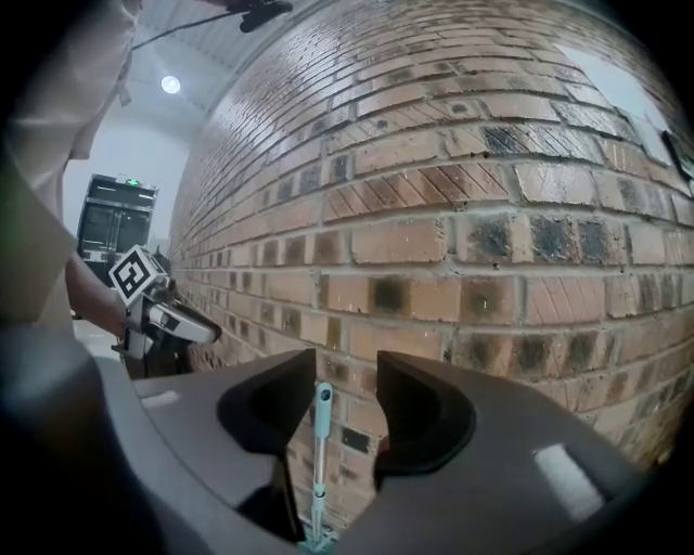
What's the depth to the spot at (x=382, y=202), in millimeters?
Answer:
About 192 mm from the camera.
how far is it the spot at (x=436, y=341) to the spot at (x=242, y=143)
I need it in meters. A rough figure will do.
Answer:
About 0.81 m apart.
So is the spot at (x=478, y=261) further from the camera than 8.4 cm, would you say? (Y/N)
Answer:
Y
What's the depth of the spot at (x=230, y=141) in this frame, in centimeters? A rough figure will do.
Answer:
Around 57 cm.
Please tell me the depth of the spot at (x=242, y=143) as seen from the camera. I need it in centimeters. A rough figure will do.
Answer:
46 cm.
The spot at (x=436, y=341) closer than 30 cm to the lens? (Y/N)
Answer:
Y
